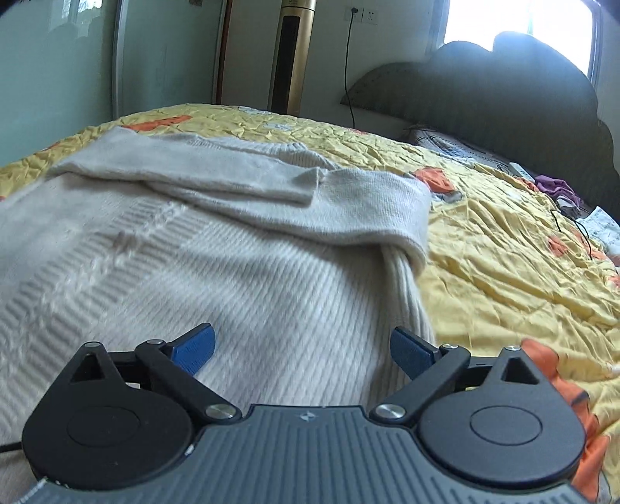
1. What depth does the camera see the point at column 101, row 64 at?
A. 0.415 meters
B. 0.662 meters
B
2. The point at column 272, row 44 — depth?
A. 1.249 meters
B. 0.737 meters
A
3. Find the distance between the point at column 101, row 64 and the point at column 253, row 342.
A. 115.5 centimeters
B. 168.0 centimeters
A
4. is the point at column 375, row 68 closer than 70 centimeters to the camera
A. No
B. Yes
A
